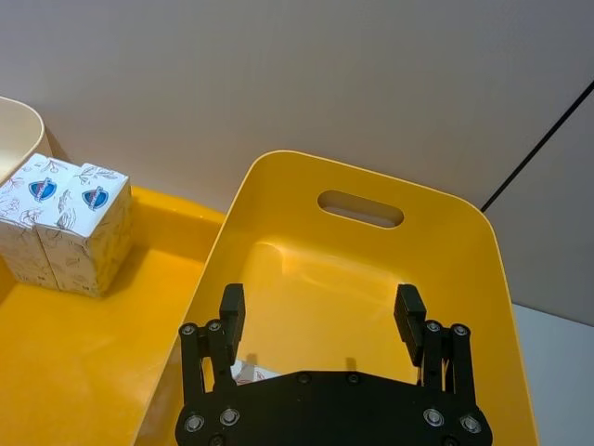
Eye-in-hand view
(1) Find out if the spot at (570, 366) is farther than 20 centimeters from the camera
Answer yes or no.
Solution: yes
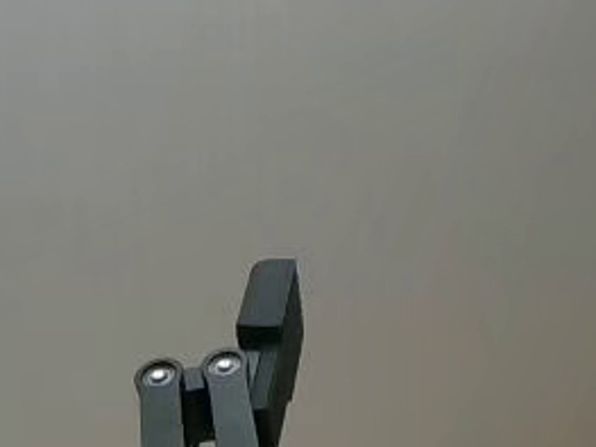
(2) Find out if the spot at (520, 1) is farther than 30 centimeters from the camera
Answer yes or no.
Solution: yes
